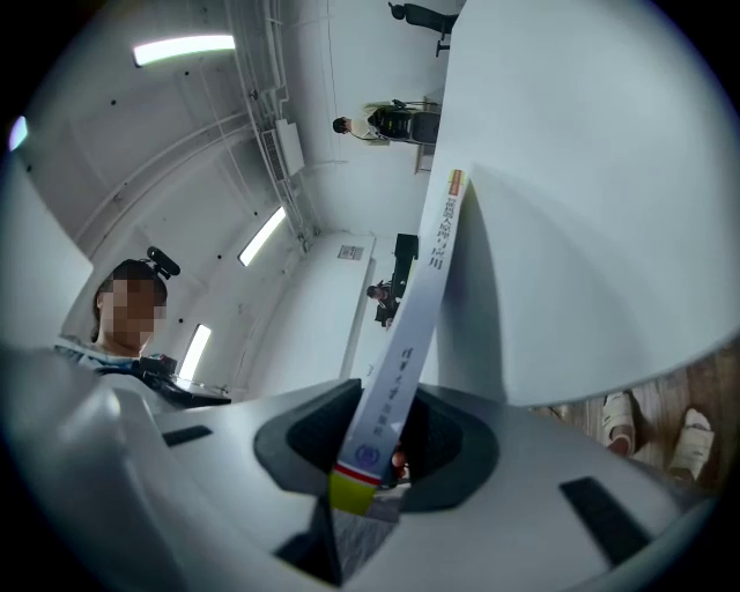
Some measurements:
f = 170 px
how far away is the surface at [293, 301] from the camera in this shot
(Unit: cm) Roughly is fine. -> about 333 cm
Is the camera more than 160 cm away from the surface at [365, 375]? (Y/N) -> Y
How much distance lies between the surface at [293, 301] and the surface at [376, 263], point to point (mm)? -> about 1988 mm
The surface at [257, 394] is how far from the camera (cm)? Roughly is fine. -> about 236 cm
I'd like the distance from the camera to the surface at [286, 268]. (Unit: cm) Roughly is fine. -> about 322 cm
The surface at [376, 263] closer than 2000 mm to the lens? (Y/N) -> N
